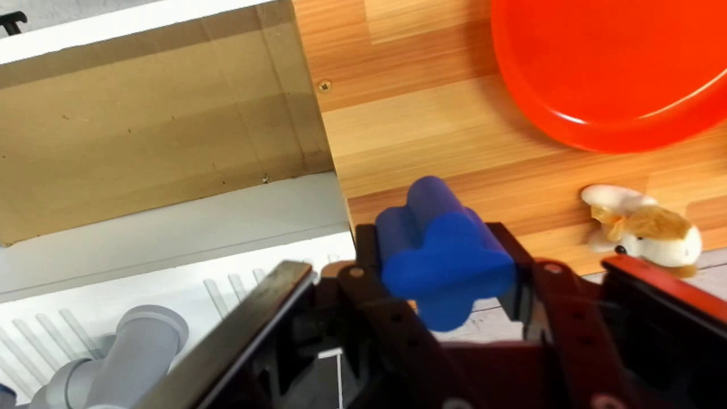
[request] Let me check the distance from the surface at (273,133) to the surface at (439,39). Answer in metres.
[reply] 0.172
[request] is the surface at (448,226) nearer to camera compared to the surface at (330,132)
(Y/N)
[reply] Y
[request] Is it the case that the surface at (552,159) is closer to the camera than the surface at (189,314)? (Y/N)
[reply] Y
[request] If I'm looking through this camera, how far away is the surface at (273,133) in metres?
[reply] 0.345
[request] How far off is the surface at (94,391) from whoever took this picture in metres?
[reply] 0.265
[request] the surface at (439,39) further than 0.1 meters from cam
(Y/N)
[reply] Y
[request] How much is the distance from the surface at (448,226) to the surface at (94,391) in metres?
[reply] 0.263
